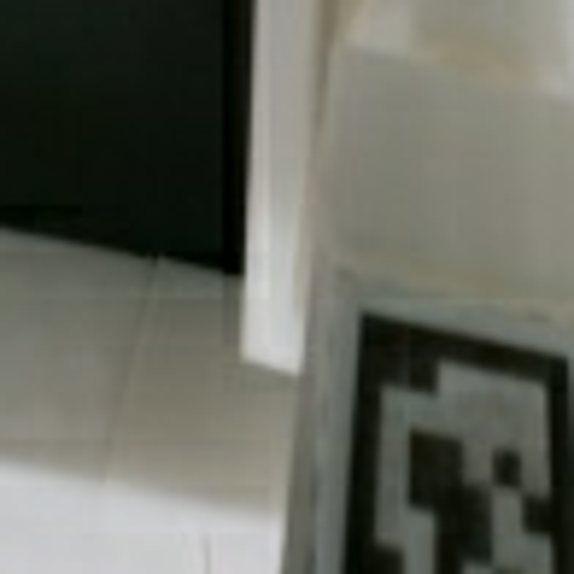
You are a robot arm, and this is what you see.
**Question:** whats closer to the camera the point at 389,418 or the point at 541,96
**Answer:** The point at 389,418 is the nearer one.

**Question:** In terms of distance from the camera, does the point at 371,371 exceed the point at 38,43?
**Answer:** nope

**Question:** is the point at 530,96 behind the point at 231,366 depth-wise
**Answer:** nope

